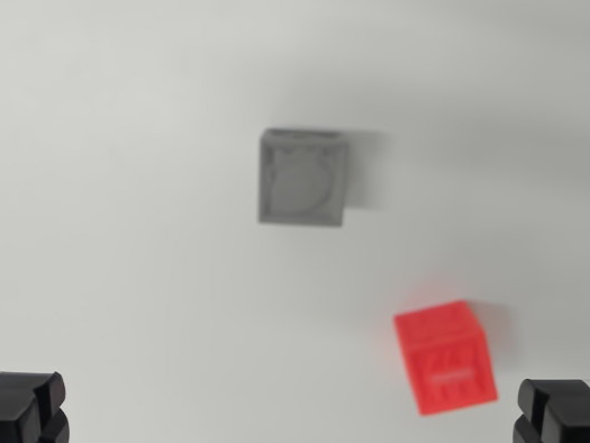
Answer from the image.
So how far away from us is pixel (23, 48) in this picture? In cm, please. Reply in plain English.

Roughly 38.8 cm from the viewpoint.

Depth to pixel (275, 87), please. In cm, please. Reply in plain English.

That's 38.7 cm.

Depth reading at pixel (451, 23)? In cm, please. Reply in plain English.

Approximately 37.4 cm.

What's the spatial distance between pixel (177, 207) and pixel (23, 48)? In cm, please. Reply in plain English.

They're about 14.3 cm apart.

